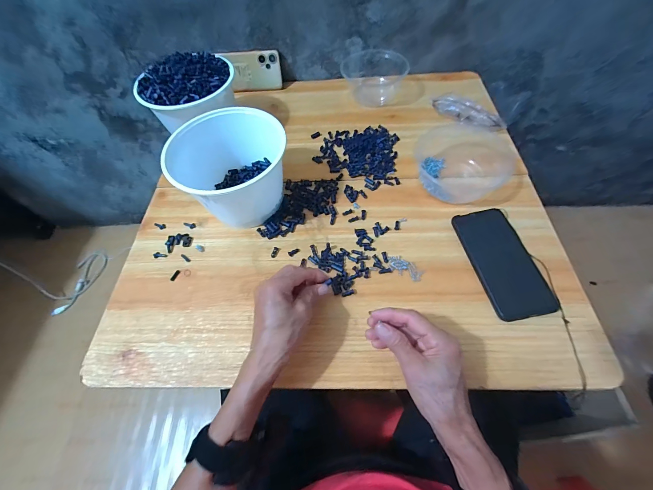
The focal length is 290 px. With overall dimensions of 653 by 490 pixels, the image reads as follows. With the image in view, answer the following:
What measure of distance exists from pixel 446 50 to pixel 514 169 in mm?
349

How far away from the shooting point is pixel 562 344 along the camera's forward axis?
1.123ft

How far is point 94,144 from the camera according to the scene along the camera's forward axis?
2.785 feet

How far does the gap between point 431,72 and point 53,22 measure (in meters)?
0.805

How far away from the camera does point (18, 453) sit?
0.735 meters

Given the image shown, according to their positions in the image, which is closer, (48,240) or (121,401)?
(121,401)

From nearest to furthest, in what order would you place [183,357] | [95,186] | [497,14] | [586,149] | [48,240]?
[183,357], [497,14], [586,149], [95,186], [48,240]

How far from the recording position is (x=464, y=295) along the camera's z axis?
383 millimetres

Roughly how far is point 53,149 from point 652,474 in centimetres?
185.7

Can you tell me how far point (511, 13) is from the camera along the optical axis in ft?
1.933

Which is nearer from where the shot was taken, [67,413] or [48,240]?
[67,413]

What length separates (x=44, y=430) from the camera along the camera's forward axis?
75.9cm

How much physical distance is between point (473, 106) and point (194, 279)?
1.911ft

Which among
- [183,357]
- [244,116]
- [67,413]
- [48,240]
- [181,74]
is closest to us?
[183,357]

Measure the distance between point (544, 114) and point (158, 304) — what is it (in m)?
0.989

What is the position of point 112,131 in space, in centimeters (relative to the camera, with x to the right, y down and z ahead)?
(-59.9, -31.7, 80.1)

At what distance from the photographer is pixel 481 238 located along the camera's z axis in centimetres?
41.3

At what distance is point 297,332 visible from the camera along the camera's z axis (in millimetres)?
301

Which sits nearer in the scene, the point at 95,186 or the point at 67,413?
the point at 67,413

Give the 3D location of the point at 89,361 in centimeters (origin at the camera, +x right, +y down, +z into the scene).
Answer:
(-30.4, 14.9, 36.7)

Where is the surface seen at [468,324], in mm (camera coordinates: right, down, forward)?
(179, 100, 359)

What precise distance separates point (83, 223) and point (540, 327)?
1.540m

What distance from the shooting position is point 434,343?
0.916ft
